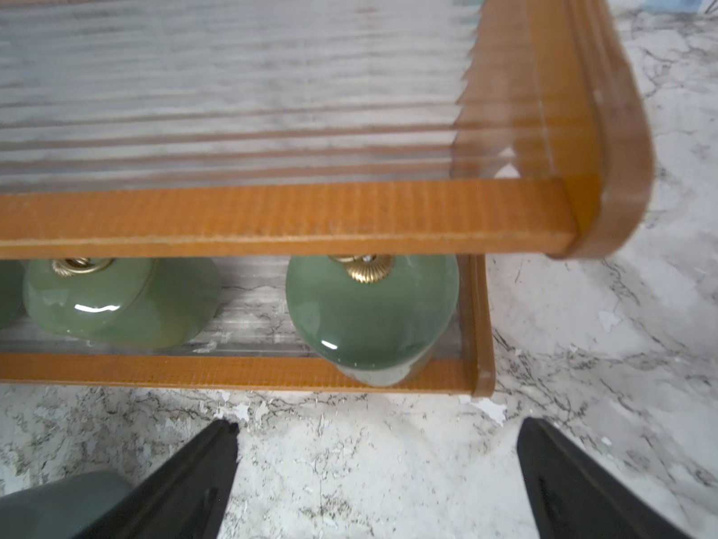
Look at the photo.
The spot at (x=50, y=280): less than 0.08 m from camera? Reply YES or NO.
NO.
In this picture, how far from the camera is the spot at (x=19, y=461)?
0.235 m.
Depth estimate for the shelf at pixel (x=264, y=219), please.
0.089 m.
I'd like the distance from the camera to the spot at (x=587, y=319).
0.216 m.
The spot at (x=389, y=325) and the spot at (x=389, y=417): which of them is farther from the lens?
The spot at (x=389, y=417).
